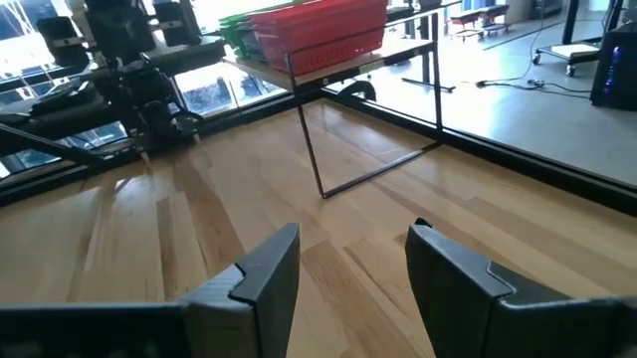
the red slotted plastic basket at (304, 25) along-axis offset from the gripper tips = 286 mm
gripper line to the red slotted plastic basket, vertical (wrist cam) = 89 mm up
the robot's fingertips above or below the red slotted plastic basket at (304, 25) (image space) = below
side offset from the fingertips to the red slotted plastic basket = 33 mm to the left
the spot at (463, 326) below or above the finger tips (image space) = below
